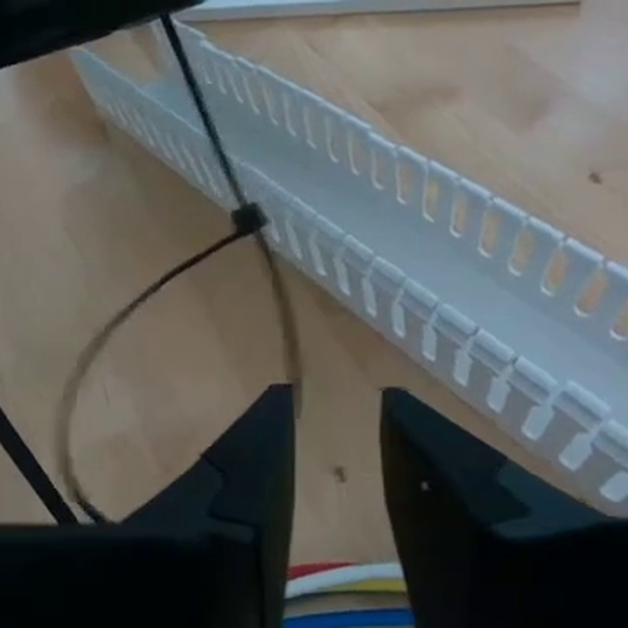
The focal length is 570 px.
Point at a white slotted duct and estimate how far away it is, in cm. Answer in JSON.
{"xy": [379, 217], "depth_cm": 26.9}
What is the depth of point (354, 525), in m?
0.199
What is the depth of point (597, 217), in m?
0.248
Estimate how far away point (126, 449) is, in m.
0.228
